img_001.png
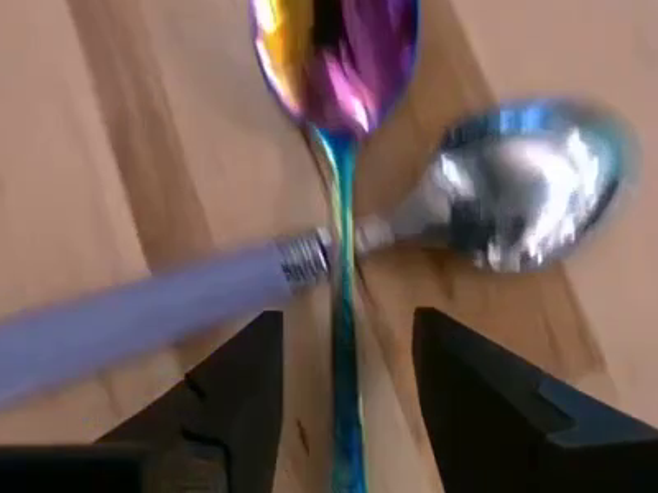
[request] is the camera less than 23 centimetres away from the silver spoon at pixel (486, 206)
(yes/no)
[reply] yes
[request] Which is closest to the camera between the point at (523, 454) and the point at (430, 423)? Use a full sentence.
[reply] Of the point at (523, 454) and the point at (430, 423), the shallower in depth is the point at (523, 454).
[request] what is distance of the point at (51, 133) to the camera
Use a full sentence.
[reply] The depth of the point at (51, 133) is 12.3 centimetres.
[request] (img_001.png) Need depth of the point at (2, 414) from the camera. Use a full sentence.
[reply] Looking through the camera, the point at (2, 414) is about 11.8 centimetres away.
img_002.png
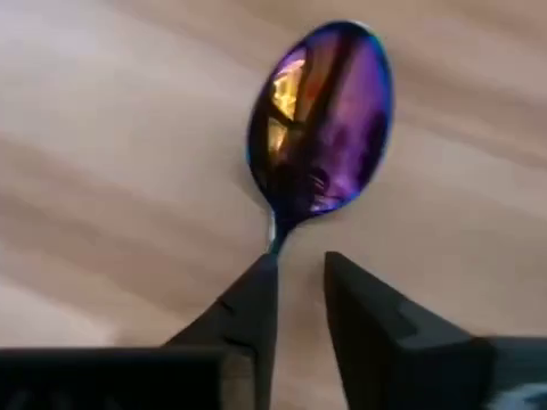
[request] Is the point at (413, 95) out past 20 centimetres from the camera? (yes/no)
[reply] no
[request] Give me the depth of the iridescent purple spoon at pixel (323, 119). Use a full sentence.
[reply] The iridescent purple spoon at pixel (323, 119) lies at roughly 9.7 centimetres from the camera.
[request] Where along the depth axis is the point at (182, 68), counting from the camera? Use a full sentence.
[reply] The distance from the camera to the point at (182, 68) is 10.8 centimetres.
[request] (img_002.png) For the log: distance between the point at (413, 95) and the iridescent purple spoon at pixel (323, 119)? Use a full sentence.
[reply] The direct distance between the point at (413, 95) and the iridescent purple spoon at pixel (323, 119) works out to 2.6 centimetres.
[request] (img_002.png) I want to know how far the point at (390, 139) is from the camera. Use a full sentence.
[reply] The camera is separated from the point at (390, 139) by 10.4 centimetres.
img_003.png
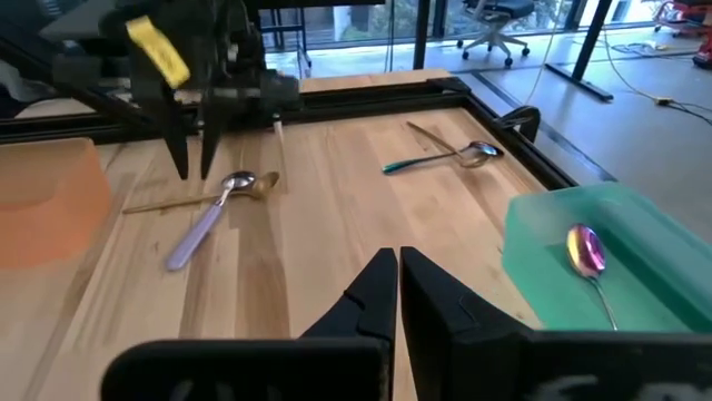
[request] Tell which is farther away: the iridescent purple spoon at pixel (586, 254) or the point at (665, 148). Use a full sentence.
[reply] Of the pair the iridescent purple spoon at pixel (586, 254) and the point at (665, 148), the one farther out is the point at (665, 148).
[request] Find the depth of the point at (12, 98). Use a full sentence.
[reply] Along the camera's viewing axis, the point at (12, 98) is 149.0 centimetres out.
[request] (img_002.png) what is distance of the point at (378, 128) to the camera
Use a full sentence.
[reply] By my estimate, the point at (378, 128) is 9.7 centimetres from the camera.
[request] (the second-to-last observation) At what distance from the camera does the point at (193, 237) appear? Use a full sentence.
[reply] Along the camera's viewing axis, the point at (193, 237) is 12.1 centimetres out.
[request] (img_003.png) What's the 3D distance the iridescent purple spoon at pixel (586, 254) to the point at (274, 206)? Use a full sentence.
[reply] A string stretched from the iridescent purple spoon at pixel (586, 254) to the point at (274, 206) would measure 32.0 centimetres.
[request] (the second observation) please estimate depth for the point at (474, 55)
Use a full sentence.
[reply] In camera coordinates, the point at (474, 55) has a depth of 9.6 centimetres.
